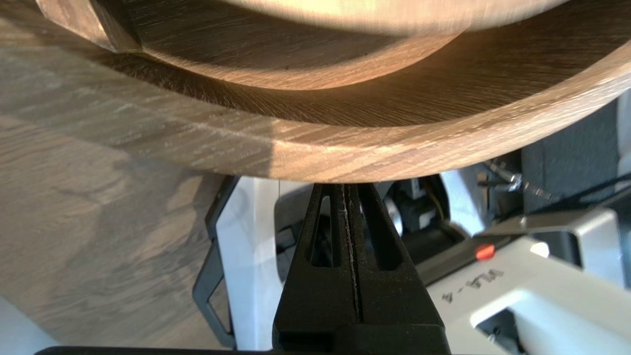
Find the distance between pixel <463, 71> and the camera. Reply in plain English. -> Pixel <463, 71> sits about 15.6 centimetres away.
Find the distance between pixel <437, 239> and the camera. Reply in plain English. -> Pixel <437, 239> sits about 42.8 centimetres away.
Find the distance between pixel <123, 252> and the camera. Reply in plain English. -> Pixel <123, 252> sits about 69.1 centimetres away.
